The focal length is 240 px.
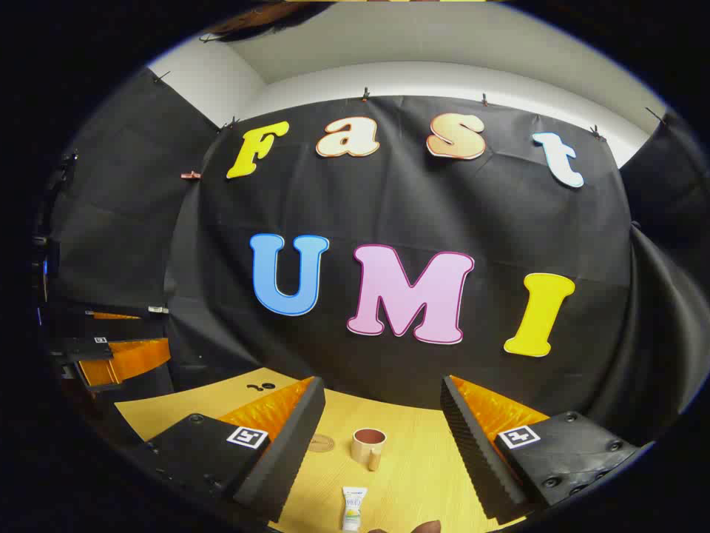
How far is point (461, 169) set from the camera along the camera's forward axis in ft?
2.14

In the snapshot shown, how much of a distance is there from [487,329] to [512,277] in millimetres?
197

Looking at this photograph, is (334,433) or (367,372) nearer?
(334,433)

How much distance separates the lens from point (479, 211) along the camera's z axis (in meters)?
0.63

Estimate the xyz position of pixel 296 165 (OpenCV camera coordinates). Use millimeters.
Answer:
(-235, -438, 819)

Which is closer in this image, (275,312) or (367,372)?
(367,372)

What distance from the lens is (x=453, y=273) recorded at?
64.8cm

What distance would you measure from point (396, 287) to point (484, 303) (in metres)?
0.27

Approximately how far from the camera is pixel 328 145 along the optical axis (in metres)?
0.81

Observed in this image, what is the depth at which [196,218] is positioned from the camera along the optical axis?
970 mm

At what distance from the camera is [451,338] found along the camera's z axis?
2.109 ft

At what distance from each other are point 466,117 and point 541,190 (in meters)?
0.42

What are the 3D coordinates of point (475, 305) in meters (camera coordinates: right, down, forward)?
(0.355, 0.130, 0.625)

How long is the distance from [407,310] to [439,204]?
38.4 cm

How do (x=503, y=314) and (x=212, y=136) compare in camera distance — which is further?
(x=212, y=136)

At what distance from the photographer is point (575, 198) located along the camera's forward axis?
1.657 ft

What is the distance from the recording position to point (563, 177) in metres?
0.52

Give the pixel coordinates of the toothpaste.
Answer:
[354,508]

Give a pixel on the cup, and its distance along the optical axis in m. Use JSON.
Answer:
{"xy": [368, 446], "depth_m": 0.383}
